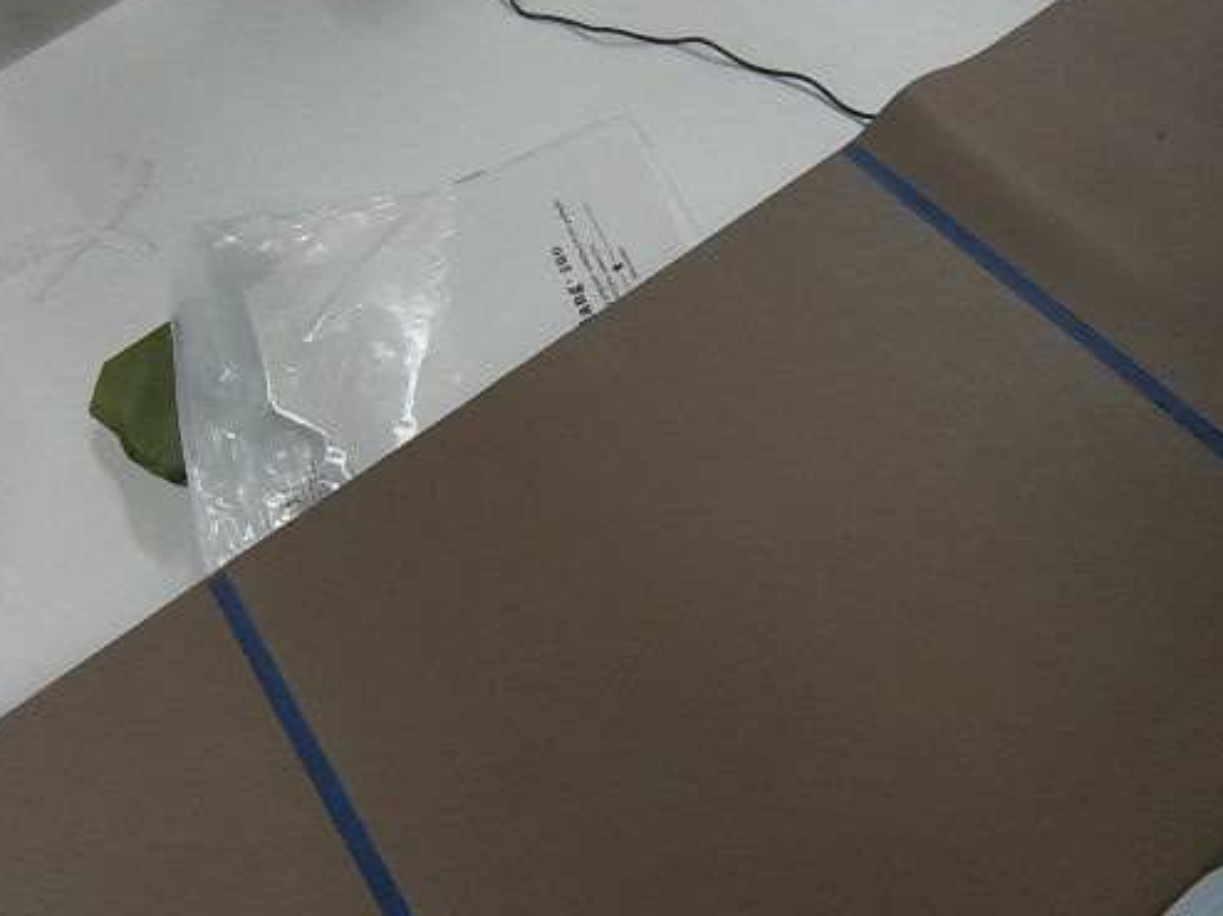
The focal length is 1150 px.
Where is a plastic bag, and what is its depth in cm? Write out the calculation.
Position in the image: (308, 310)
Edges: (179, 391), (419, 373)
Apparent span = sqrt((419 - 179)^2 + (391 - 373)^2) = 241 px
Physical span: about 14.2 cm
Distance = focal length * physical span / apparent span = 1150 * 14.2 / 241 = 67.8 cm
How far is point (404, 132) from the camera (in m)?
0.859
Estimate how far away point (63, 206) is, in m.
0.881
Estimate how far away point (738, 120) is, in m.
0.811
